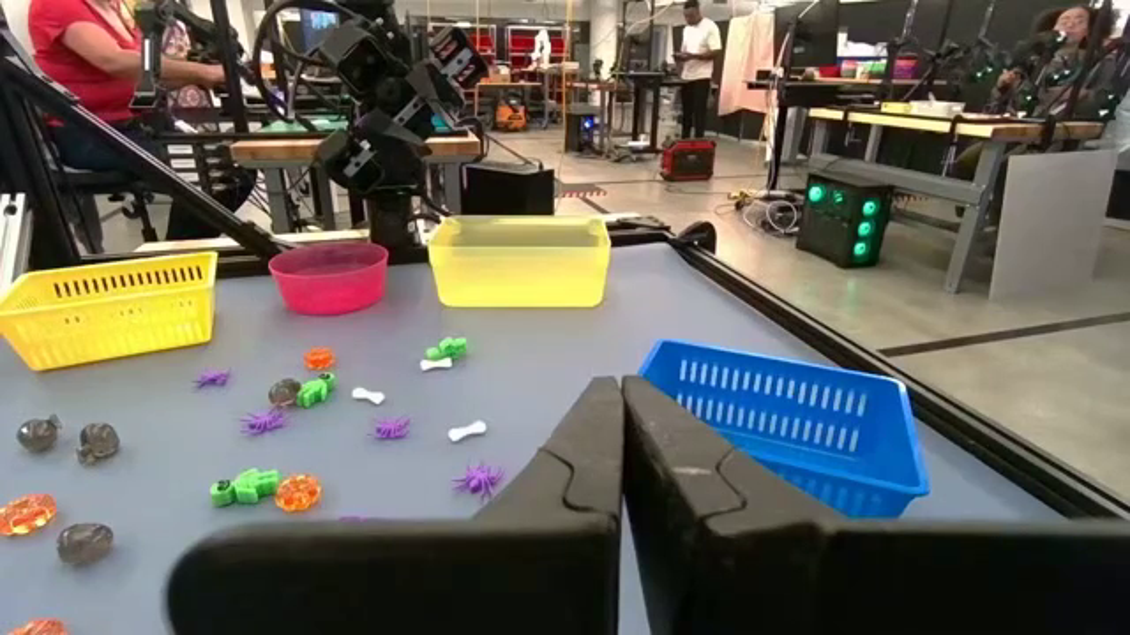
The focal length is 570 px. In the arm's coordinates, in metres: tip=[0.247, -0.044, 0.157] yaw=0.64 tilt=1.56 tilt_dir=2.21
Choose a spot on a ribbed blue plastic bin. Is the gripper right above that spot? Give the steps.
Ribbed blue plastic bin: at (818, 420)
Spot straight below the gripper: below the image
Error right in the image ~ 0.153 m
Error up in the image ~ 0.221 m
Image right, in the arm's axes = (cos(yaw), sin(yaw)) = (cos(0.64), sin(0.64)) = (0.802, 0.597)
Image up, in the arm's axes = (-sin(yaw), cos(yaw)) = (-0.597, 0.802)
Move = error right * image right + error up * image up = 0.153 * (0.802, 0.597) + 0.221 * (-0.597, 0.802) = (-0.009, 0.269) m
Goal = tip + move = (0.247, -0.044) + (-0.009, 0.269) = (0.238, 0.225) m
Distance to move = sqrt((-0.009)**2 + 0.269**2) = 0.269 m
Lined up (within 0.02 m)? 0.269 >= 0.02, so no
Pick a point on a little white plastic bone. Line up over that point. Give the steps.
Little white plastic bone: at (477, 429)
Spot straight below the gripper: below the image
Error right in the image ~ -0.067 m
Error up in the image ~ 0.238 m
Image right, in the arm's axes = (cos(yaw), sin(yaw)) = (cos(0.64), sin(0.64)) = (0.802, 0.597)
Image up, in the arm's axes = (-sin(yaw), cos(yaw)) = (-0.597, 0.802)
Move = error right * image right + error up * image up = -0.067 * (0.802, 0.597) + 0.238 * (-0.597, 0.802) = (-0.196, 0.151) m
Goal = tip + move = (0.247, -0.044) + (-0.196, 0.151) = (0.051, 0.107) m
Distance to move = sqrt((-0.196)**2 + 0.151**2) = 0.247 m
Lined up before the move (within 0.02 m)? 0.247 >= 0.02, so no
